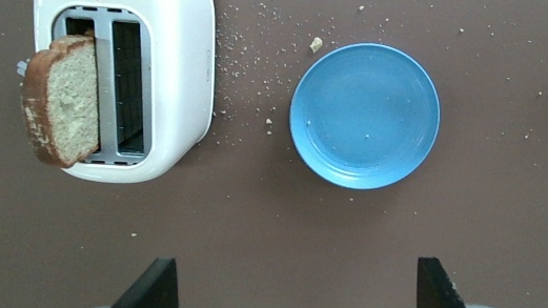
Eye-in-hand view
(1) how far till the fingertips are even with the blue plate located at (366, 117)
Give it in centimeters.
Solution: About 39.4 centimetres.
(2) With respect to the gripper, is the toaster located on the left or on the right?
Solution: Left.
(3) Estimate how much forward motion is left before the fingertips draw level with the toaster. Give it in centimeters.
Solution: About 22.3 centimetres.
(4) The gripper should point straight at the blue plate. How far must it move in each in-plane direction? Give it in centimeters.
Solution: 6.7 centimetres right, 2.2 centimetres up.
